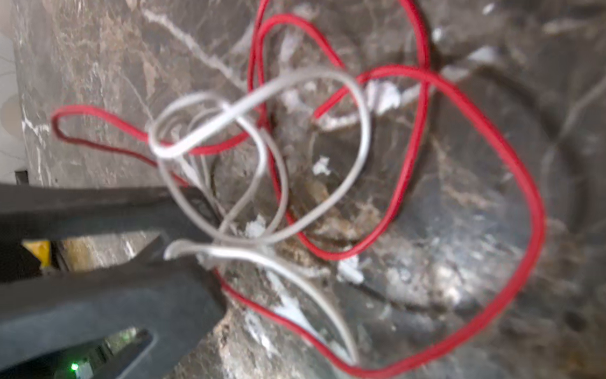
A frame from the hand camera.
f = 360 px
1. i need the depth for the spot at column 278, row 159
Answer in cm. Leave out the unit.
10.7
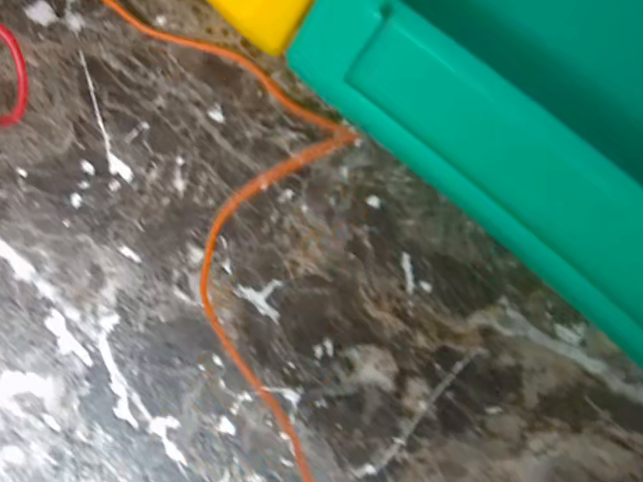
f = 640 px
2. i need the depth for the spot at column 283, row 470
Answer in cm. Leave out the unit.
19.4
